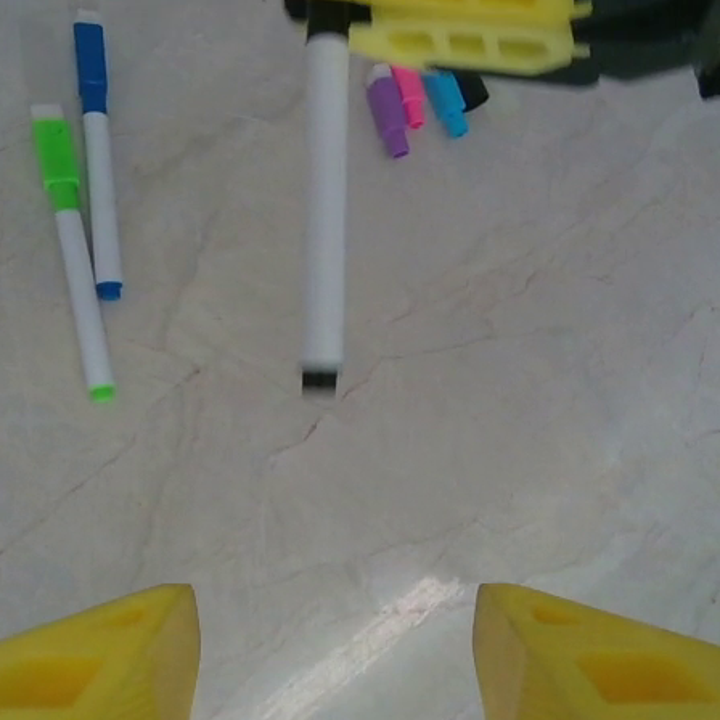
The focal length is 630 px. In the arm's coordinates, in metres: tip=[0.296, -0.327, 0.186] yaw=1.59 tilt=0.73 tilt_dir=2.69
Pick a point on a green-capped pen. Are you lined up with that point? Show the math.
Green-capped pen: pixel (71, 249)
Where the gripper would land if lowered straight down: (173, 542)
Gap right in the picture ≈ -0.043 m
Gap up in the picture ≈ 0.108 m
Picture right, in the arm's axes = (cos(yaw), sin(yaw)) = (cos(1.59), sin(1.59)) = (-0.019, 1.000)
Picture up, in the arm's axes = (-sin(yaw), cos(yaw)) = (-1.000, -0.019)
Move = gap right × picture right + gap up × picture up = -0.043 × (-0.019, 1.000) + 0.108 × (-1.000, -0.019) = (-0.107, -0.045) m
New position = tip + move = (0.296, -0.327) + (-0.107, -0.045) = (0.189, -0.372) m
Length of the move = √((-0.107)² + (-0.045)²) = 0.116 m
Lined up (within 0.02 m)? 0.116 ≥ 0.02, so no
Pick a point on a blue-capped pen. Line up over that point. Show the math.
Blue-capped pen: pixel (97, 153)
Where the gripper would land if lowered straight down: (173, 542)
Gap right in the picture ≈ -0.036 m
Gap up in the picture ≈ 0.147 m
Picture right, in the arm's axes = (cos(yaw), sin(yaw)) = (cos(1.59), sin(1.59)) = (-0.019, 1.000)
Picture up, in the arm's axes = (-sin(yaw), cos(yaw)) = (-1.000, -0.019)
Move = gap right × picture right + gap up × picture up = -0.036 × (-0.019, 1.000) + 0.147 × (-1.000, -0.019) = (-0.146, -0.039) m
New position = tip + move = (0.296, -0.327) + (-0.146, -0.039) = (0.150, -0.366) m
Length of the move = √((-0.146)² + (-0.039)²) = 0.151 m
Lined up before the move (within 0.02 m)? 0.151 ≥ 0.02, so no
